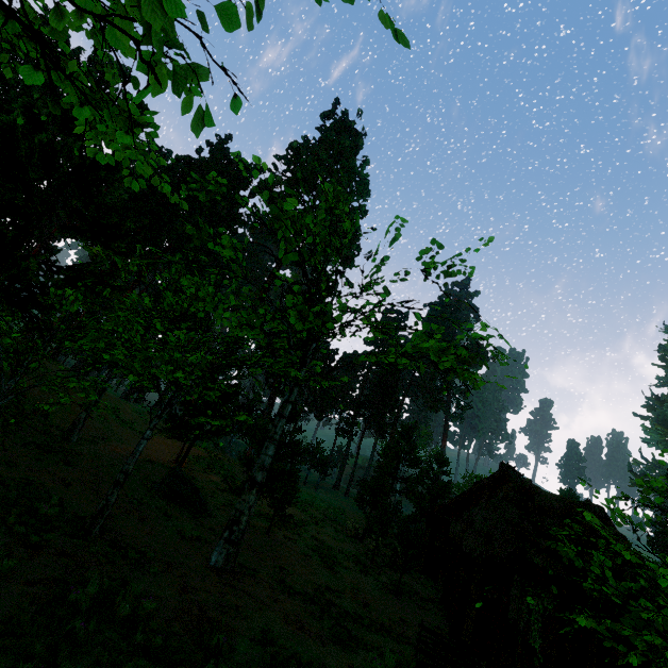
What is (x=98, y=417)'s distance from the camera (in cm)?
2642

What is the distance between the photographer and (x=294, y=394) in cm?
1208

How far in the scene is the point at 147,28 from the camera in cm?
155

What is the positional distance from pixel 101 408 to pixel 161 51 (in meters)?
8.76

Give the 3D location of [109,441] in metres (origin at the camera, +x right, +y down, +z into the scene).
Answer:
(-15.77, 7.53, 23.77)

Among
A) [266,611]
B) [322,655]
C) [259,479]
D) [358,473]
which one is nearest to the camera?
[322,655]

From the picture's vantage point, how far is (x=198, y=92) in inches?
118

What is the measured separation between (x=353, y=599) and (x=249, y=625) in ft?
26.0

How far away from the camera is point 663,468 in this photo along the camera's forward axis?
74.6 meters

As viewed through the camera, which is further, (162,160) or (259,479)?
(259,479)

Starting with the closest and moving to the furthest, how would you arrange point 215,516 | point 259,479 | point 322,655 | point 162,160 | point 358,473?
point 162,160 → point 322,655 → point 259,479 → point 215,516 → point 358,473

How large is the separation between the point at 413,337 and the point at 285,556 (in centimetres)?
1165

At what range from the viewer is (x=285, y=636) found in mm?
7597

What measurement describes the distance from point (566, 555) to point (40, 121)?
696 inches

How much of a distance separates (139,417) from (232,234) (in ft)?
87.9

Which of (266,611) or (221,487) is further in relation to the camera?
(221,487)

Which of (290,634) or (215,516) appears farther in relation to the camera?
(215,516)

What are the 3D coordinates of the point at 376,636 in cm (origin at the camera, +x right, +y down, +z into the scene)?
(137, 990, 1114)

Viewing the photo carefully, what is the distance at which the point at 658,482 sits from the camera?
18.0 feet

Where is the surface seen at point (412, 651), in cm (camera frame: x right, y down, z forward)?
(256, 1042, 1118)

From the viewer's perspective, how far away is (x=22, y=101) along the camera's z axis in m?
11.0

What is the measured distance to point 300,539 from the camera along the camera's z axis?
19160 millimetres

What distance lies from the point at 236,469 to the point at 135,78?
35206 millimetres
